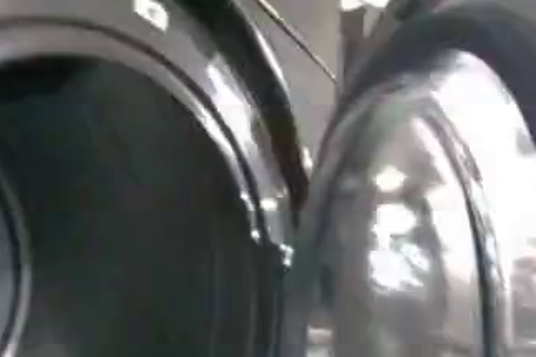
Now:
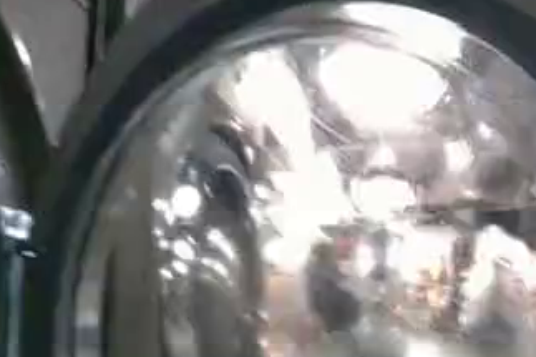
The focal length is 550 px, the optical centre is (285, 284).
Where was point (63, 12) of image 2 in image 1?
[321, 90]
